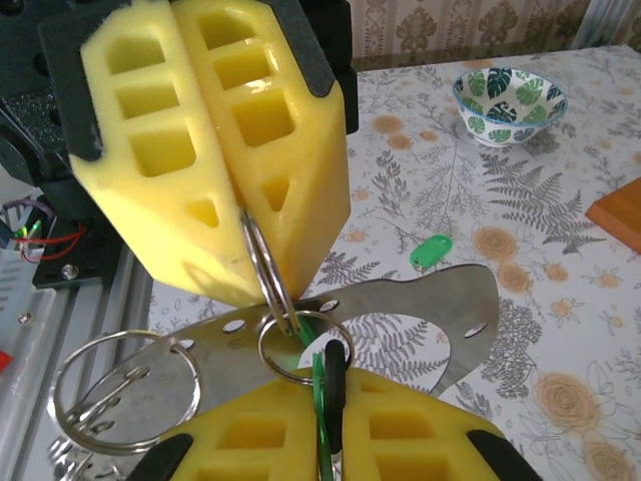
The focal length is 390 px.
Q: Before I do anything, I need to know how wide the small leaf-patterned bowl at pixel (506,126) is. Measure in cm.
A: 12.0cm
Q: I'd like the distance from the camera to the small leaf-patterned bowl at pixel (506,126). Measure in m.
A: 0.409m
